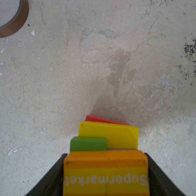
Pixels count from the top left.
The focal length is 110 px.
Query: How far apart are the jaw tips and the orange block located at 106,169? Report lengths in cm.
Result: Approximately 2.1 cm.
